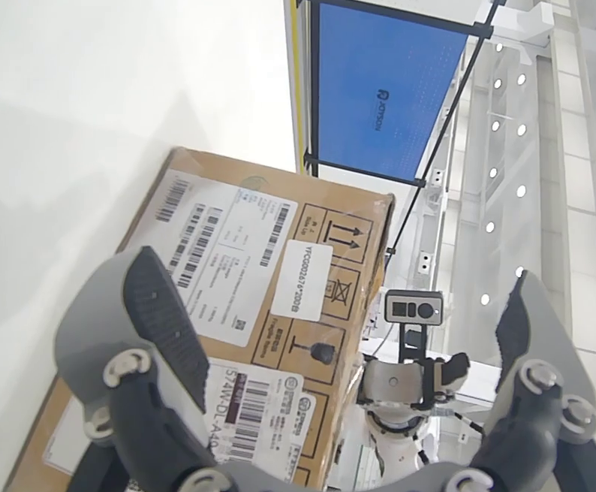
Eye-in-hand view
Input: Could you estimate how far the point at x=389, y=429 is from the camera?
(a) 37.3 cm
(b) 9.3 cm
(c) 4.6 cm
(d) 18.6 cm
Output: (a) 37.3 cm
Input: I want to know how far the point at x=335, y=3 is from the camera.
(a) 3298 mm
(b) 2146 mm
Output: (b) 2146 mm
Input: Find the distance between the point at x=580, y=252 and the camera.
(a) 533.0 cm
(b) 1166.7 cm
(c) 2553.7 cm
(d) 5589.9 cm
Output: (a) 533.0 cm
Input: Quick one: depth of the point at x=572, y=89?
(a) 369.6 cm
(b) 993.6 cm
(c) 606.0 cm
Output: (c) 606.0 cm
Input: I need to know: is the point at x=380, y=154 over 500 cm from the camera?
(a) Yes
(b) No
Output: (b) No
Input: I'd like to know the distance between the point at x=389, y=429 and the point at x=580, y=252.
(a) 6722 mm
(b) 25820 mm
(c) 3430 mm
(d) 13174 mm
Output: (a) 6722 mm
